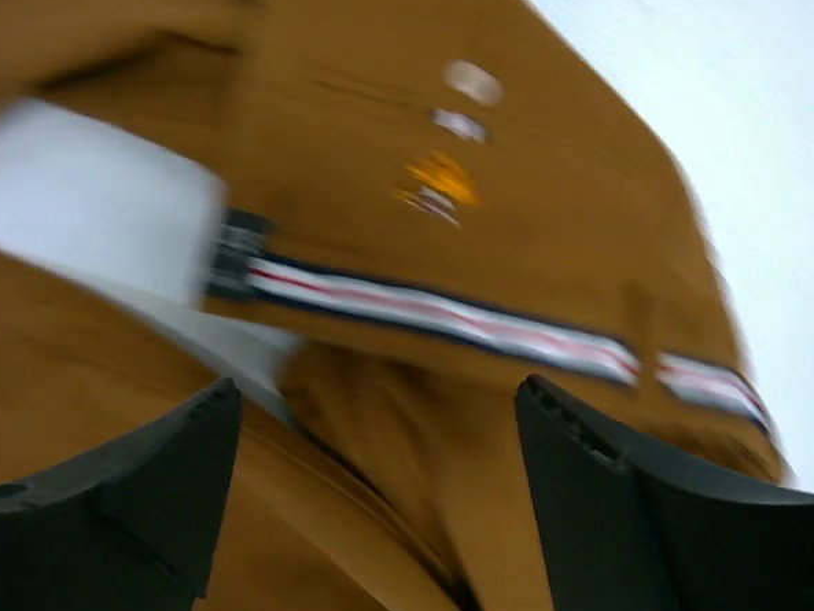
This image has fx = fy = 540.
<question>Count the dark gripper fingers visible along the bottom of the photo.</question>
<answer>two</answer>
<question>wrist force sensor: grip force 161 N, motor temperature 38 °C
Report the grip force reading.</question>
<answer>161 N</answer>
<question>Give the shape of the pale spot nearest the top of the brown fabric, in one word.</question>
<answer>round</answer>
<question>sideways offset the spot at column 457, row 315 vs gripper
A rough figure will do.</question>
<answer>0.03 m to the right.</answer>
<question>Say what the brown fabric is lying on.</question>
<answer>a white surface</answer>
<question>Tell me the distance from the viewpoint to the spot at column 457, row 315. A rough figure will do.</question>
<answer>Approximately 0.22 m.</answer>
